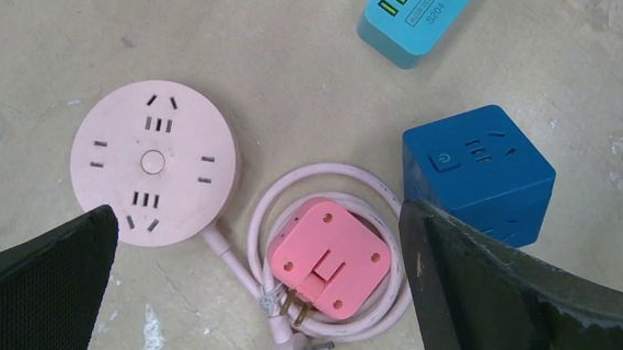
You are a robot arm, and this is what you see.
<question>Suppose a haze effect is added that grows stronger toward the bottom of the picture; which of the blue cube socket seen at <477, 171> or the pink adapter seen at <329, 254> looks hazier?</question>
<answer>the pink adapter</answer>
<question>Between the round pink socket seen at <154, 150> and the image centre, which has the smaller pixel x-coordinate, the centre or the object?</question>
<answer>the object</answer>
<question>If y coordinates were measured upward from the bottom edge of the photo, which of the blue cube socket seen at <477, 171> or the pink adapter would have the smaller y?</question>
<answer>the pink adapter</answer>
<question>Sweeping the round pink socket seen at <154, 150> closer to the pink adapter: fingers go on which side of the round pink socket seen at <154, 150>, left or right, in the camera view?</question>
<answer>left</answer>
<question>Imagine looking back at the camera from the far side of the scene. Would the pink adapter be on your right or left compared to the blue cube socket seen at <477, 171>?</question>
<answer>right</answer>
